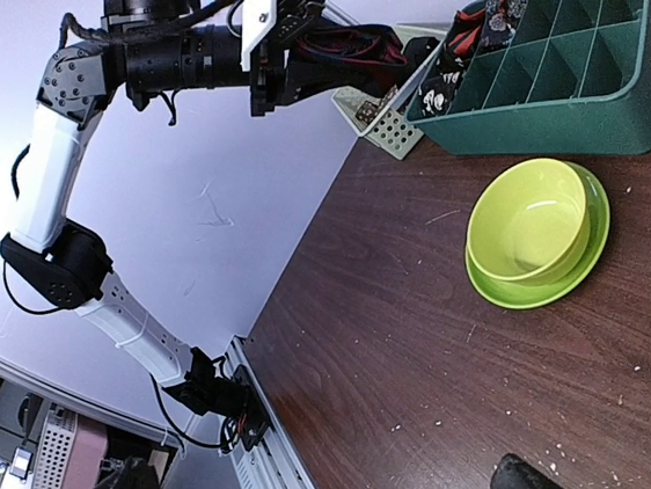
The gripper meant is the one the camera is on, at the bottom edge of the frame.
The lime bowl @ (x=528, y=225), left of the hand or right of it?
For the lime bowl @ (x=528, y=225), it's right.
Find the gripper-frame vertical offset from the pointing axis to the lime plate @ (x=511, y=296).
It's 5.3 cm down.
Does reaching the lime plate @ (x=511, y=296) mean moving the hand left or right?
Right for the lime plate @ (x=511, y=296).
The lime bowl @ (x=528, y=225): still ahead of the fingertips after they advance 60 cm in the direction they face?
no
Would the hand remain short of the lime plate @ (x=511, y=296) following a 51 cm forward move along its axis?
no
